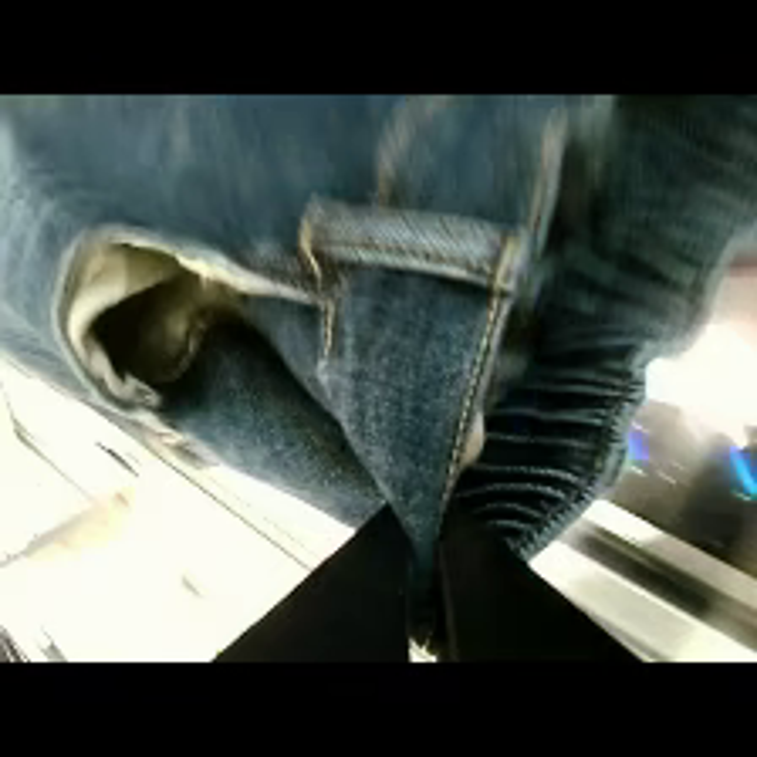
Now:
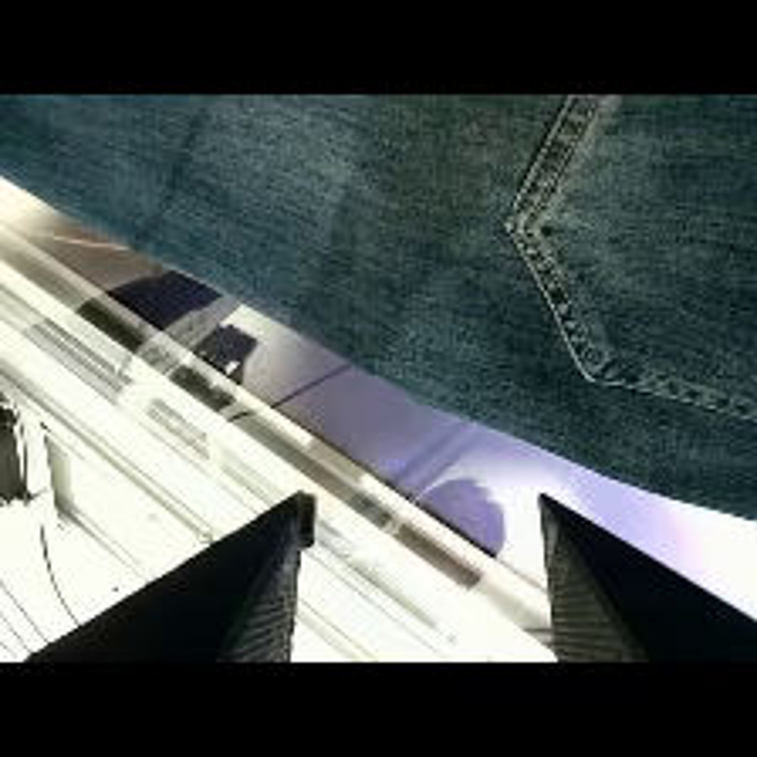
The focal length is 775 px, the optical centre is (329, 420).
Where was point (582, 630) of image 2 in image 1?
on the gripper
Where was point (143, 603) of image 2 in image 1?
on the gripper
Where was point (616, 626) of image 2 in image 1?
on the gripper
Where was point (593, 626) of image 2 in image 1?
on the gripper
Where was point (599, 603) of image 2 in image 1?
on the gripper
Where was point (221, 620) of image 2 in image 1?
on the gripper
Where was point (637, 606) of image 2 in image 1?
on the gripper
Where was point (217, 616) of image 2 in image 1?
on the gripper
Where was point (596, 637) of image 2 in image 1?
on the gripper
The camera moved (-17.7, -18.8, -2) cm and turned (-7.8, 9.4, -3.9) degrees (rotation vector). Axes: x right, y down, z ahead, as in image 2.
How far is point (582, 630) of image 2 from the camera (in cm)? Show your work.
In image 1: it moves with the camera, so can't triangulate
Estimated depth ≈ 13.6 cm
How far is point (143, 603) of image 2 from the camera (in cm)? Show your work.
In image 1: it moves with the camera, so can't triangulate
Estimated depth ≈ 11.6 cm
